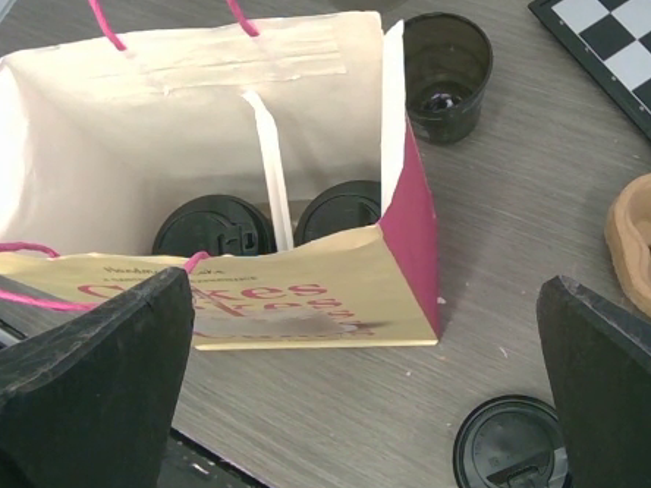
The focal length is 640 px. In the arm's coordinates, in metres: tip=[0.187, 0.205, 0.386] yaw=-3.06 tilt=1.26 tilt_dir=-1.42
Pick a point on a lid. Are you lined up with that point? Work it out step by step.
Lid: pixel (510, 468)
Spot straight below the gripper: (466, 410)
Offset right in the picture ≈ 0.031 m
Offset up in the picture ≈ -0.042 m
Picture right, in the arm's axes = (cos(yaw), sin(yaw)) = (cos(-3.06), sin(-3.06)) = (-0.997, -0.082)
Picture up, in the arm's axes = (-sin(yaw), cos(yaw)) = (0.082, -0.997)
Move = offset right * picture right + offset up * picture up = 0.031 * (-0.997, -0.082) + (-0.042) * (0.082, -0.997) = (-0.034, 0.039) m
Target = tip + move = (0.187, 0.205) + (-0.034, 0.039) = (0.153, 0.244) m
Distance to move = sqrt((-0.034)^2 + 0.039^2) = 0.052 m
Lined up (within 0.02 m)? 0.052 >= 0.02, so no
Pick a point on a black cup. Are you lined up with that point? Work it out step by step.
Black cup: pixel (446, 43)
Spot straight below the gripper: (466, 410)
Offset right in the picture ≈ 0.004 m
Offset up in the picture ≈ 0.283 m
Picture right, in the arm's axes = (cos(yaw), sin(yaw)) = (cos(-3.06), sin(-3.06)) = (-0.997, -0.082)
Picture up, in the arm's axes = (-sin(yaw), cos(yaw)) = (0.082, -0.997)
Move = offset right * picture right + offset up * picture up = 0.004 * (-0.997, -0.082) + 0.283 * (0.082, -0.997) = (0.019, -0.282) m
Target = tip + move = (0.187, 0.205) + (0.019, -0.282) = (0.206, -0.077) m
Distance to move = sqrt(0.019^2 + (-0.282)^2) = 0.283 m
Lined up (within 0.02 m)? 0.283 >= 0.02, so no
